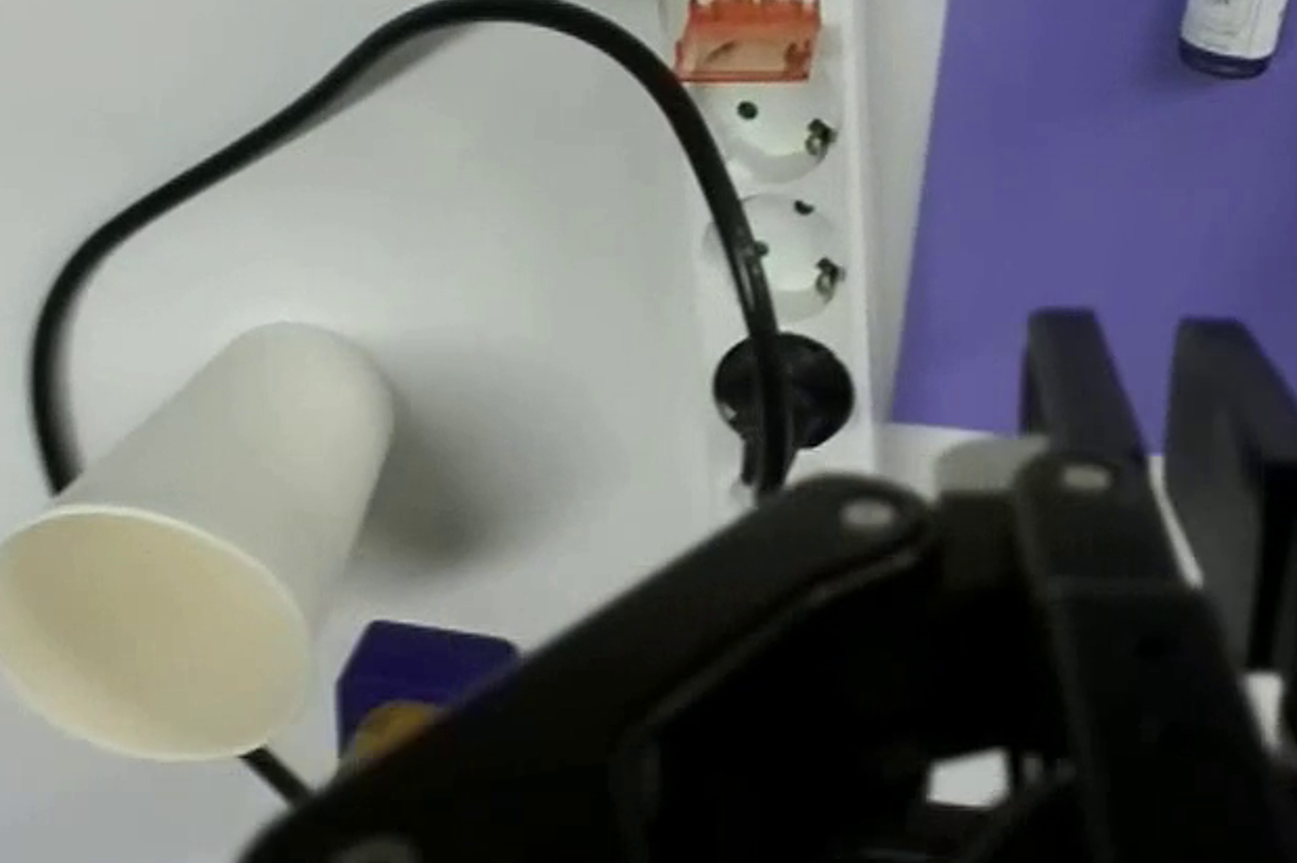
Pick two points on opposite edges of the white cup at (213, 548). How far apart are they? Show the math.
True span ≈ 8.2 cm
Edge pixels: (120, 442), (313, 662)
Span in pixels = √((313 − 120)² + (662 − 442)²) = 293 px
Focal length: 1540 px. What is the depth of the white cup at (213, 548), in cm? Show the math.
Distance = focal length × true span ÷ span in pixels = 1540 × 8.2 ÷ 293 = 43.1 cm
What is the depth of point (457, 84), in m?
0.43
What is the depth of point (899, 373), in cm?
47.3
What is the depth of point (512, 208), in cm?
45.2
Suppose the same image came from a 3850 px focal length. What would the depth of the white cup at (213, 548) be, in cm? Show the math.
Distance = focal length × true span ÷ span in pixels = 3850 × 8.2 ÷ 293 = 107.7 cm
